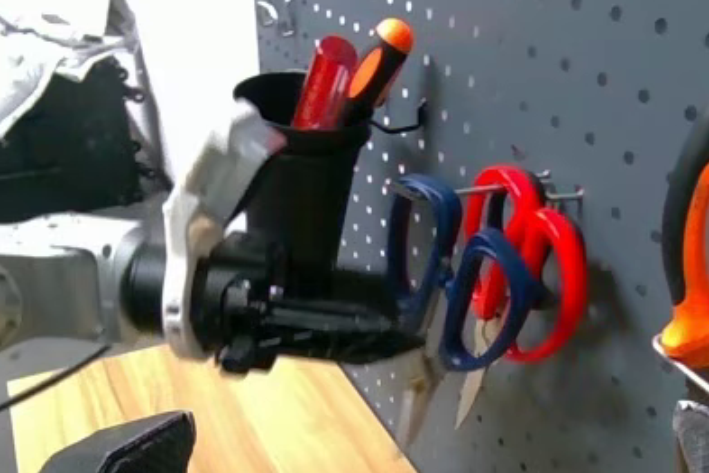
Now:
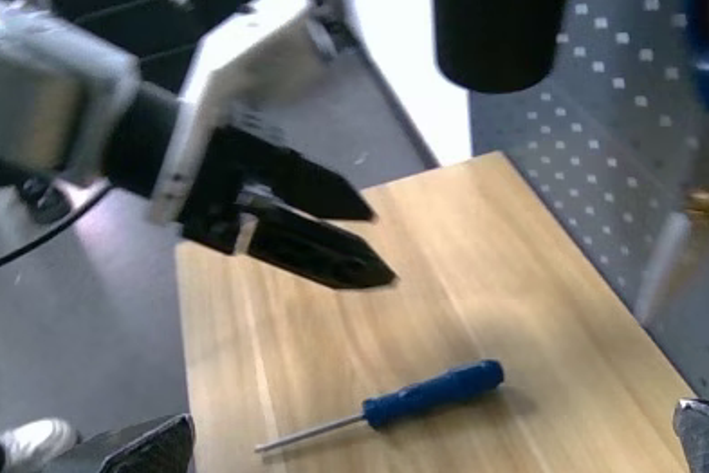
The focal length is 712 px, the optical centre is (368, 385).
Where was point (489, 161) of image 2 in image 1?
hidden
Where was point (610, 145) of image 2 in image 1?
hidden
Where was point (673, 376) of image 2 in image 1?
out of view
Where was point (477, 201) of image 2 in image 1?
hidden
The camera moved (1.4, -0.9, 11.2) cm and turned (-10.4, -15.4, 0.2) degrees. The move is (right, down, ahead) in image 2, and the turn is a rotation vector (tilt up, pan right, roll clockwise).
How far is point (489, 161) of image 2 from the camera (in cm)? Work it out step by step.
Same point in image 1: hidden, so can't triangulate
Depth by eye ≈ 60.8 cm
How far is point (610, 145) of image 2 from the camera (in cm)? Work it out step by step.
Same point in image 1: hidden, so can't triangulate
Depth by eye ≈ 42.2 cm
